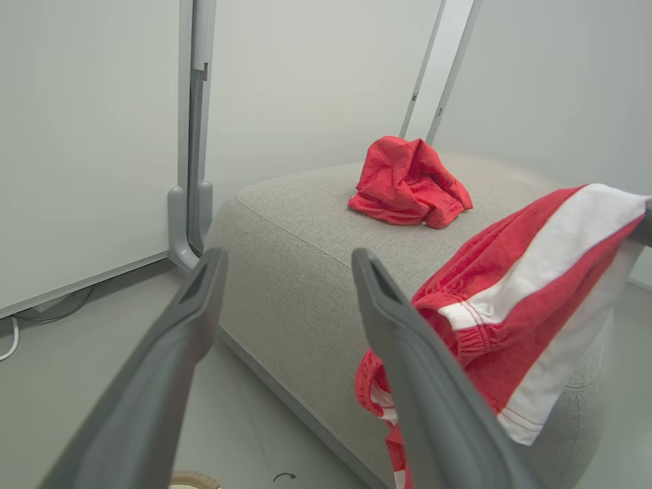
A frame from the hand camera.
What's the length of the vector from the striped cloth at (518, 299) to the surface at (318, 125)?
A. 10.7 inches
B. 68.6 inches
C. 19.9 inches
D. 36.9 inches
D.
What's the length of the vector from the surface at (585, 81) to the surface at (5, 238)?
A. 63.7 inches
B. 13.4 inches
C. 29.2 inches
A.
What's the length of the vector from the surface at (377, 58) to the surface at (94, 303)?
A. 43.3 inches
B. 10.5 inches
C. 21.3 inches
A.
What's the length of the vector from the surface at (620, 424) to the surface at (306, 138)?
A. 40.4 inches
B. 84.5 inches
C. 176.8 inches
A.
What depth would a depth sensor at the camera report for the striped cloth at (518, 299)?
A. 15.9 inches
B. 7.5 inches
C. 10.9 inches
B.
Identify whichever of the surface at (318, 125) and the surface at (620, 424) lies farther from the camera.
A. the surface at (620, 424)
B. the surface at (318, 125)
B.
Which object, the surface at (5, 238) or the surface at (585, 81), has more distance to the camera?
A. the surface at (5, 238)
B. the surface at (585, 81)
B.
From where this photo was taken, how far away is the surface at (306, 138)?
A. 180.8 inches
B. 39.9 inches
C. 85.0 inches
B.
